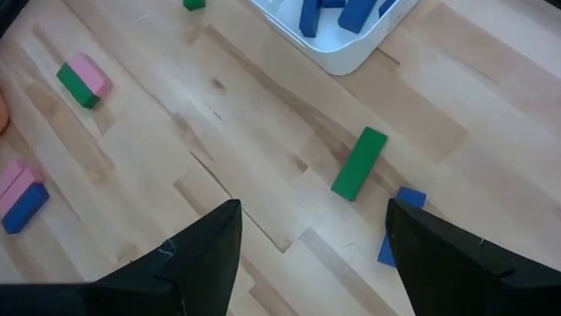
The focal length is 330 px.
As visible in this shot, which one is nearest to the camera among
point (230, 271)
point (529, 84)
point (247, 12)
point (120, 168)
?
point (230, 271)

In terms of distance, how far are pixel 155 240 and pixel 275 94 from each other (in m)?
0.227

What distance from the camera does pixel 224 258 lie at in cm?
8.4

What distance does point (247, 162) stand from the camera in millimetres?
375

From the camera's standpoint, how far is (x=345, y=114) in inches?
13.68

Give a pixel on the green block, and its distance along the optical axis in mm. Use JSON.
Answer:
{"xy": [360, 163], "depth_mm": 322}

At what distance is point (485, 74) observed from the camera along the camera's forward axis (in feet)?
1.014

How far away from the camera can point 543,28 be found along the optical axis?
0.979ft

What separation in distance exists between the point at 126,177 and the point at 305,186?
236 millimetres

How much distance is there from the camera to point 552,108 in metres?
0.288

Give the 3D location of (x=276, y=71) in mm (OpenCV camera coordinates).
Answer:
(-4, -100, 378)

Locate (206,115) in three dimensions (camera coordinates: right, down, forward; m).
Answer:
(-0.089, -0.051, 0.400)

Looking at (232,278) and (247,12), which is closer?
(232,278)

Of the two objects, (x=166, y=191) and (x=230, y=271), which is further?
(x=166, y=191)

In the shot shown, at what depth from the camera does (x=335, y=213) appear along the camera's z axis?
33.7 cm

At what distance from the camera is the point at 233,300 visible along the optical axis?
0.359 meters

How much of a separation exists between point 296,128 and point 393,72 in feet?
0.388

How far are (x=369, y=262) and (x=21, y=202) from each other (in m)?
0.469
